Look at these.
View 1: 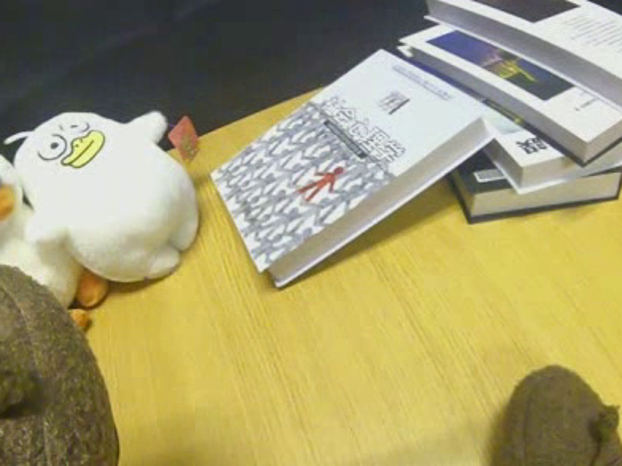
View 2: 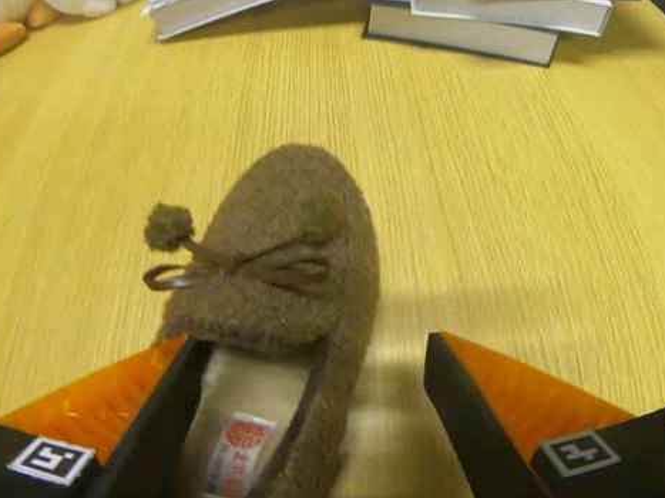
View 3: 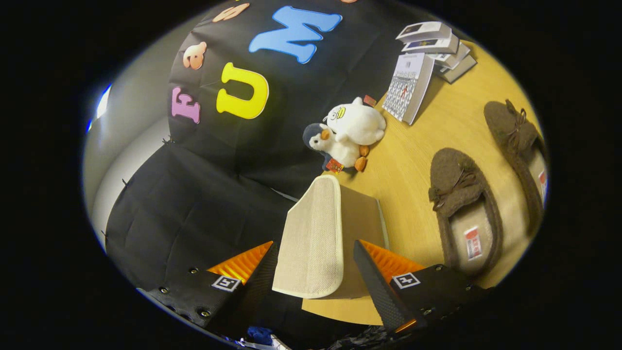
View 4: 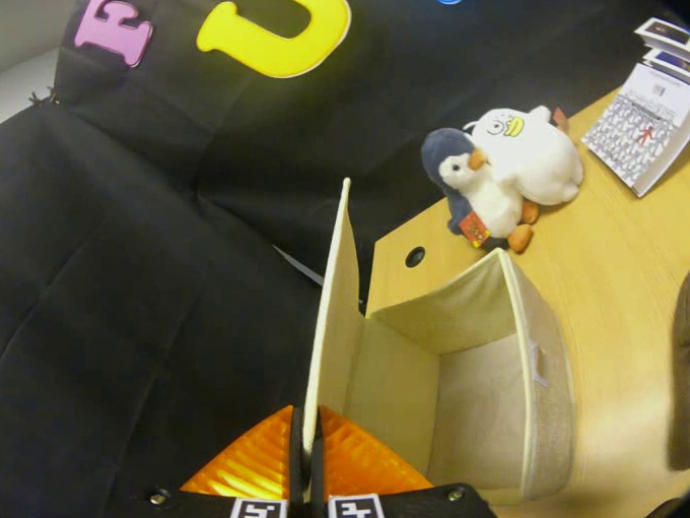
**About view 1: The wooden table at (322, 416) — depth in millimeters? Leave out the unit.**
368

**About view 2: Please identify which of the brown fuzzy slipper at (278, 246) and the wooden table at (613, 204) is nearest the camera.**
brown fuzzy slipper

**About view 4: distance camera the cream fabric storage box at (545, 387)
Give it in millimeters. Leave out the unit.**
209

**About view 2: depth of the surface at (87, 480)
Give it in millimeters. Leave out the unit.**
74

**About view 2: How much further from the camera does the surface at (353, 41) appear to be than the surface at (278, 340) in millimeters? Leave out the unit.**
188

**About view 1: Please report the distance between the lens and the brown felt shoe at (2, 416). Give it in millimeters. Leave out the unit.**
115

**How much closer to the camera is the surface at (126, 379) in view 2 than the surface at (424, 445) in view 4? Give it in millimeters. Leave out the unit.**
231

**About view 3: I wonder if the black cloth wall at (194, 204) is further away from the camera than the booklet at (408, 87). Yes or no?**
Yes

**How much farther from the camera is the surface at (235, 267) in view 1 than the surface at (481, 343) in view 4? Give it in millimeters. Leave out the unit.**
65

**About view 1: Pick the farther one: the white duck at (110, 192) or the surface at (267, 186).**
surface at (267, 186)

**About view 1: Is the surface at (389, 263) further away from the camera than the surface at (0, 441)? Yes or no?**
Yes

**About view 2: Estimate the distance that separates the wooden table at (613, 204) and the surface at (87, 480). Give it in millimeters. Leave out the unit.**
307

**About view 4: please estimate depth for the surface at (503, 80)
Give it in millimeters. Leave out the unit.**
498

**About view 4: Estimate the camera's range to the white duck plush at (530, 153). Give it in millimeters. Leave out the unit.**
409

